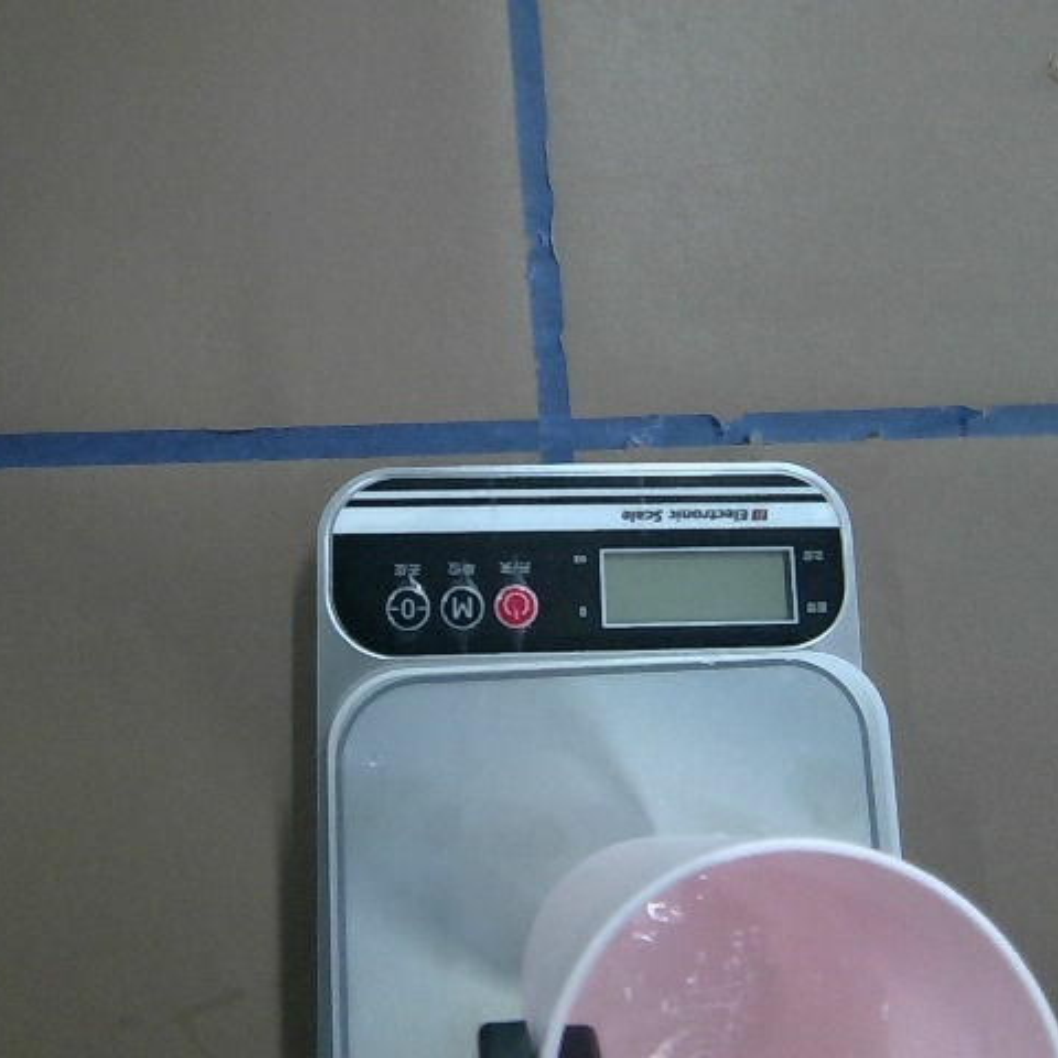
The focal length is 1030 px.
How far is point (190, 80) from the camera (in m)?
0.311
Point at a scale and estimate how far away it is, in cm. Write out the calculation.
Location: (580, 660)
Opposite edges: (321, 764), (890, 757)
Apparent size = √((890 - 321)² + (764 - 757)²) = 569 px
True size ≈ 14.7 cm
Distance = focal length × true size / apparent size = 1030 × 14.7 / 569 = 26.6 cm
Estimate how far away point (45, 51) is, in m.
0.309
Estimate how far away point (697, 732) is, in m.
0.264
